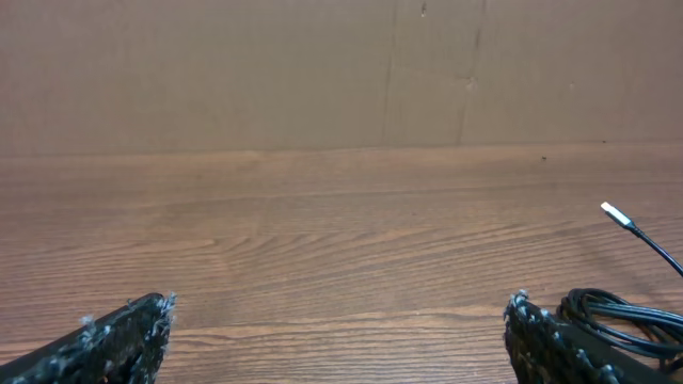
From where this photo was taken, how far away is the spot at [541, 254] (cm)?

Maybe 38.0 cm.

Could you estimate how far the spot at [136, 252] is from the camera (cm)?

It's 37.1 cm away.

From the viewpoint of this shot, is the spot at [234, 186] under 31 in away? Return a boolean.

True

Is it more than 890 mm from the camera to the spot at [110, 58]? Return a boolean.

False

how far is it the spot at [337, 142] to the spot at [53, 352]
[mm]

Just about 576 mm.

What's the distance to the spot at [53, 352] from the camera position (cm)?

The spot at [53, 352] sits about 6.2 cm away.

